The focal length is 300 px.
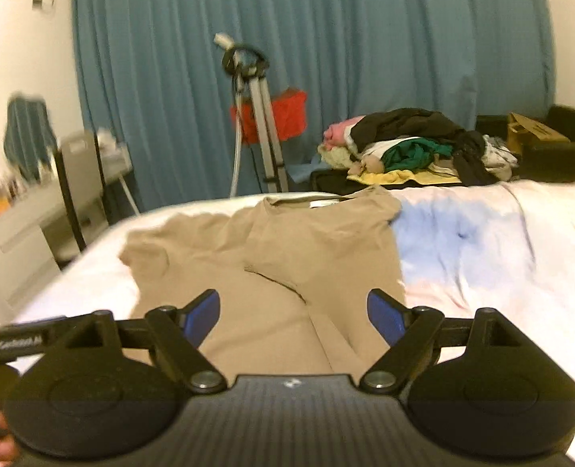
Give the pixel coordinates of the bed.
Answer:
[489,247]

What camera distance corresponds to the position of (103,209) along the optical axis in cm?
154.0

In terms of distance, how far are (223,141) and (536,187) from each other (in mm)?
1463

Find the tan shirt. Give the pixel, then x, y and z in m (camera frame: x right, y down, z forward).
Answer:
[289,255], at (0.003, 0.032, 0.436)

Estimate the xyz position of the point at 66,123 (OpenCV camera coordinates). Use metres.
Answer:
(-1.485, -0.724, 1.483)

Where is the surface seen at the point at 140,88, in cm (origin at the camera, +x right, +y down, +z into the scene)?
(-87.8, -85.3, 146.3)

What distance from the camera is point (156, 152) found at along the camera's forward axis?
1638 mm

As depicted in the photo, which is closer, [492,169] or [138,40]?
[492,169]

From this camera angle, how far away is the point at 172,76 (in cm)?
141.4

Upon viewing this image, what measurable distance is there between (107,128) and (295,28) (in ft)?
4.37

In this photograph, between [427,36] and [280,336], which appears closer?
[280,336]

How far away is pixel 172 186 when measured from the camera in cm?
172.9

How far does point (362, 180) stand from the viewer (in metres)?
1.08

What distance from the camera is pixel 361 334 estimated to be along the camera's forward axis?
30.3cm

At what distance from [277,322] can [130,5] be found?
1950mm

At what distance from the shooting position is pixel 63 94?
4.623 ft

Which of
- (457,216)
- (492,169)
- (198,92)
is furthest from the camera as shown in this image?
(198,92)

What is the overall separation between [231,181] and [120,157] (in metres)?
0.73

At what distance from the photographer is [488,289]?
0.32 m
